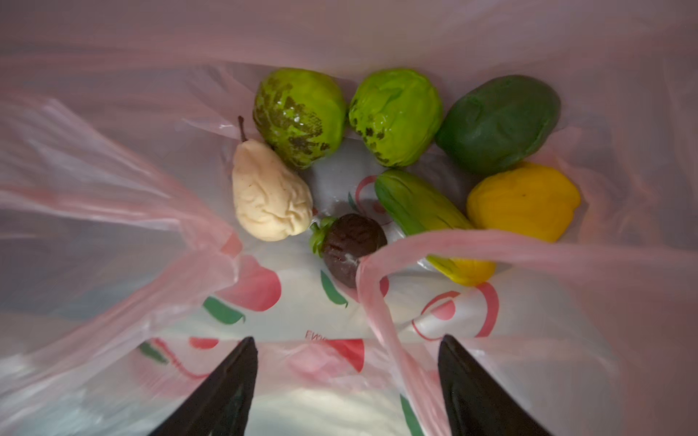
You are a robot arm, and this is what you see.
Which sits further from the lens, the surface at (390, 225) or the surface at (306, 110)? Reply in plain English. It would be the surface at (390, 225).
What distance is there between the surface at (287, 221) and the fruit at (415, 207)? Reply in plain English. Best guess: 10.7 cm.
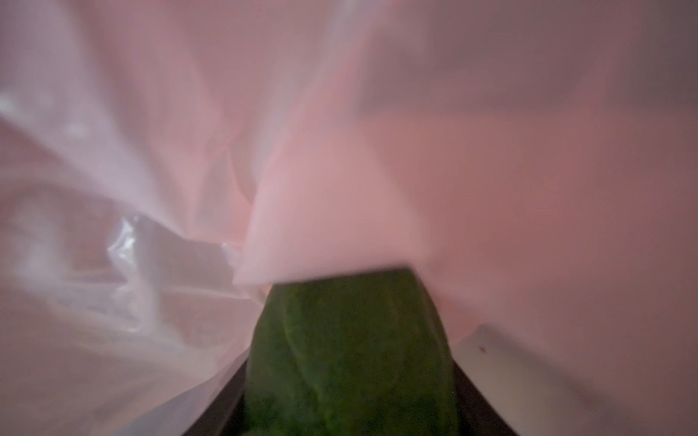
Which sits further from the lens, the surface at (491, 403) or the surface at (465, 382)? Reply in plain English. It would be the surface at (491, 403).
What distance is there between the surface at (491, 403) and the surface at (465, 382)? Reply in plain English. Best guess: 8.1 cm.
